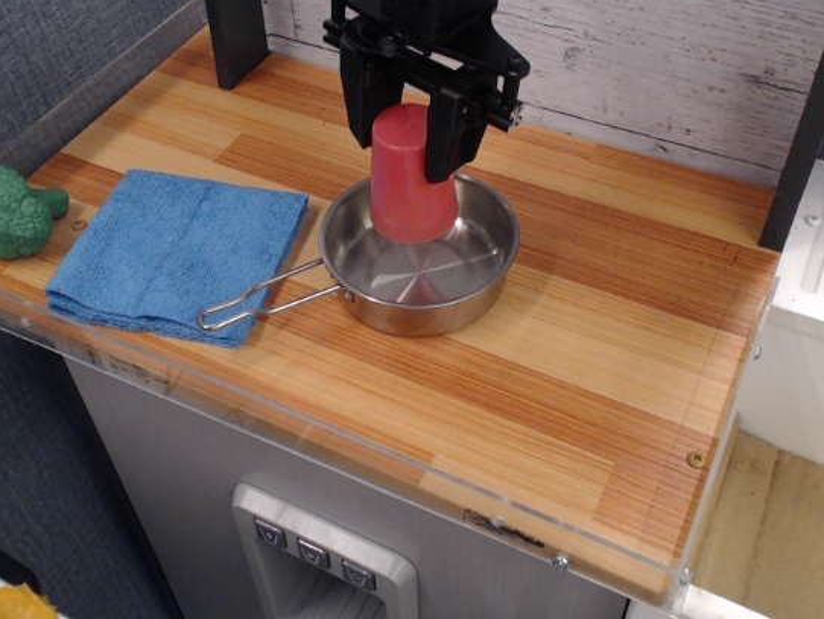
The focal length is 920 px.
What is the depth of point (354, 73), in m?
0.399
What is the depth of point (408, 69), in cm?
39.1
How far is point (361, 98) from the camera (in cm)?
40.6
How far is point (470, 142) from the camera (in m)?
0.409
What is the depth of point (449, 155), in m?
0.390
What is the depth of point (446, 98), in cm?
37.1
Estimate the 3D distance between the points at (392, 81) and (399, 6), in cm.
5.7
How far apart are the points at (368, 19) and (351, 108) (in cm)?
4.1
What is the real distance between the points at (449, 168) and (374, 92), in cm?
5.0
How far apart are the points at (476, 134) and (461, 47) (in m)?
0.050
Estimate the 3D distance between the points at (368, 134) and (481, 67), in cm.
8.2
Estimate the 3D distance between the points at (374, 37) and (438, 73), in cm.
3.7
